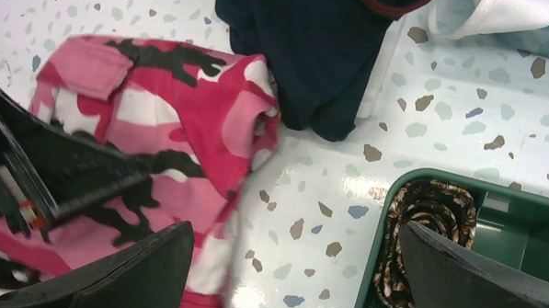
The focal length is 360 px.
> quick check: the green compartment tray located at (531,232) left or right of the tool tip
Right, that's it.
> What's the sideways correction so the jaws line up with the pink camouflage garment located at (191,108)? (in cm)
That's 9.8 centimeters left.
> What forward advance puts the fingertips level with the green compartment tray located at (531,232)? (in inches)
3.2 inches forward.
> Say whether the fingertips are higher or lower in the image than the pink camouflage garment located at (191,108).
In the image, the fingertips appear lower than the pink camouflage garment located at (191,108).
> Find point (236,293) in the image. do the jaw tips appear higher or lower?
In the image, the jaw tips appear higher than point (236,293).
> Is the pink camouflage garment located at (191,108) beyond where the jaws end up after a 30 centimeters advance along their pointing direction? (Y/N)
N.
